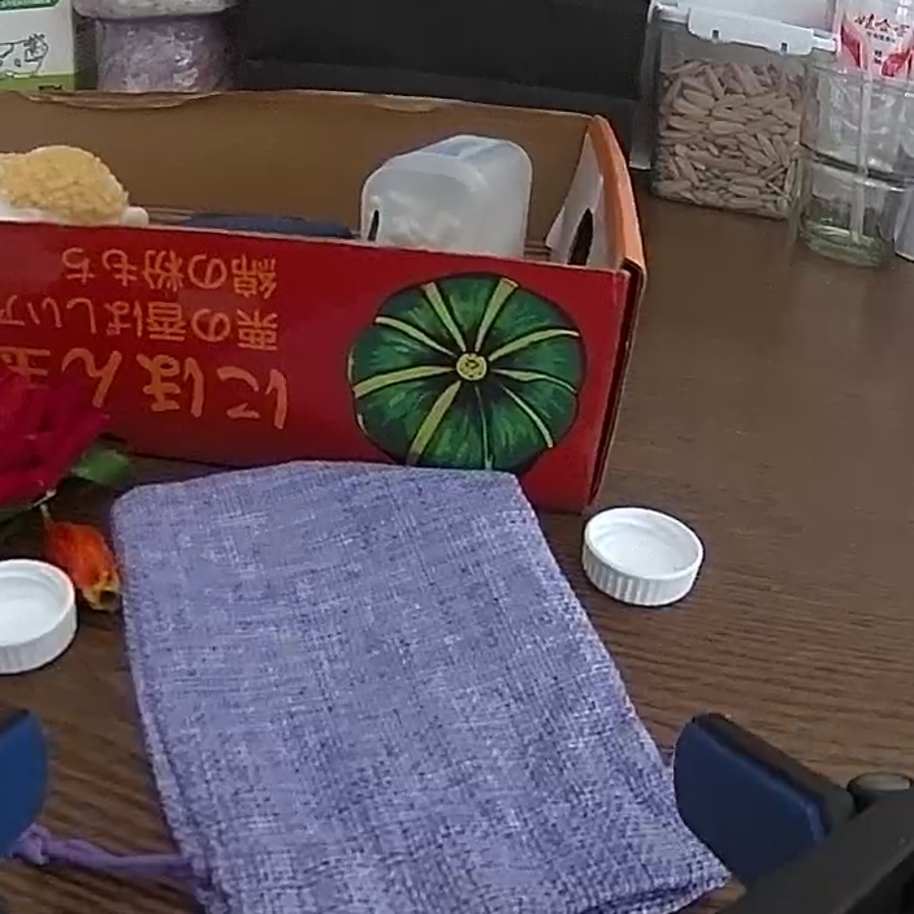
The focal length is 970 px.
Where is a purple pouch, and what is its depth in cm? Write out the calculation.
Location: (389, 671)
Opposite edges: (150, 771), (606, 650)
Span in the image = sqrt((606 - 150)^2 + (771 - 650)^2) = 472 px
Actual span: about 9.5 cm
Depth = focal length * actual span / span in the image = 970 * 9.5 / 472 = 19.5 cm
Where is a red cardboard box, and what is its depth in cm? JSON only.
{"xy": [155, 359], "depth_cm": 25.5}
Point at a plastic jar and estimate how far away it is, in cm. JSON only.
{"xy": [447, 196], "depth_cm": 31.7}
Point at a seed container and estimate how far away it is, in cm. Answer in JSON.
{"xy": [727, 125], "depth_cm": 53.5}
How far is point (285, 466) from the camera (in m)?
0.247
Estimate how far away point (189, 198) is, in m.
0.464
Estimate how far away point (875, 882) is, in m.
0.068
